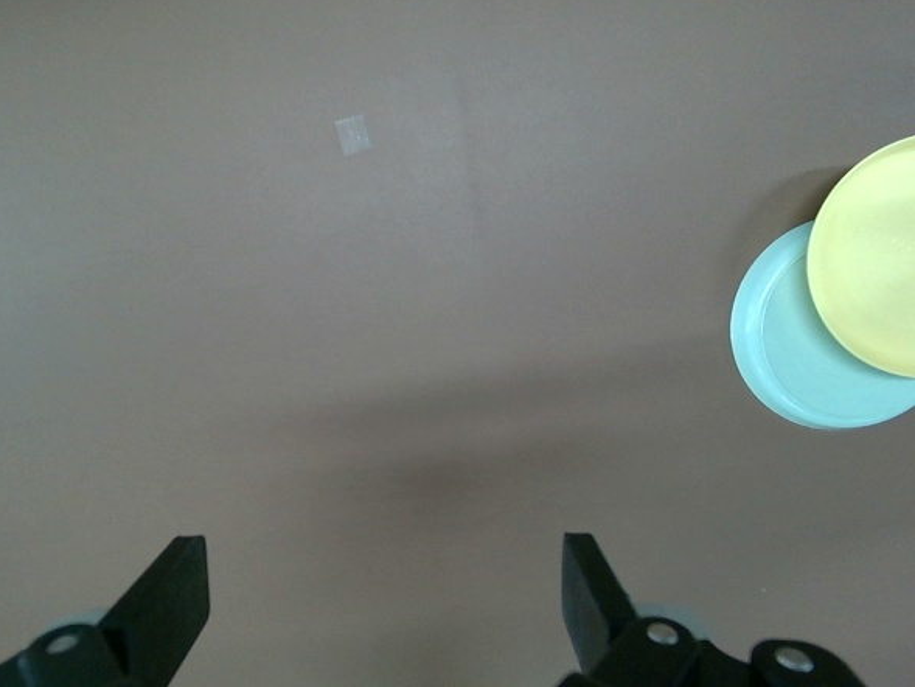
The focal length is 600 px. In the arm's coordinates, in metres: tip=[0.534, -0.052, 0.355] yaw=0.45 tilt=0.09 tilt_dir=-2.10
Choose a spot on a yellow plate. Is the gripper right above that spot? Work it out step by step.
Yellow plate: pixel (861, 247)
Going straight down, the gripper lands at: (441, 335)
Error right in the picture ≈ 0.310 m
Error up in the picture ≈ 0.071 m
Picture right, in the arm's axes = (cos(yaw), sin(yaw)) = (cos(0.45), sin(0.45)) = (0.900, 0.435)
Picture up, in the arm's axes = (-sin(yaw), cos(yaw)) = (-0.435, 0.900)
Move = error right · picture right + error up · picture up = 0.310 · (0.900, 0.435) + 0.071 · (-0.435, 0.900) = (0.248, 0.199) m
Target = tip + move = (0.534, -0.052) + (0.248, 0.199) = (0.782, 0.147) m
Distance to move = √(0.248² + 0.199²) = 0.318 m
Lined up (within 0.02 m)? 0.318 ≥ 0.02, so no
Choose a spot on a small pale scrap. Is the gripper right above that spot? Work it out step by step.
Small pale scrap: pixel (353, 136)
Going straight down, the gripper lands at: (441, 335)
Error right in the picture ≈ -0.071 m
Error up in the picture ≈ 0.169 m
Picture right, in the arm's axes = (cos(yaw), sin(yaw)) = (cos(0.45), sin(0.45)) = (0.900, 0.435)
Picture up, in the arm's axes = (-sin(yaw), cos(yaw)) = (-0.435, 0.900)
Move = error right · picture right + error up · picture up = -0.071 · (0.900, 0.435) + 0.169 · (-0.435, 0.900) = (-0.137, 0.121) m
Target = tip + move = (0.534, -0.052) + (-0.137, 0.121) = (0.397, 0.069) m
Distance to move = √((-0.137)² + 0.121²) = 0.183 m
Lined up (within 0.02 m)? 0.183 ≥ 0.02, so no
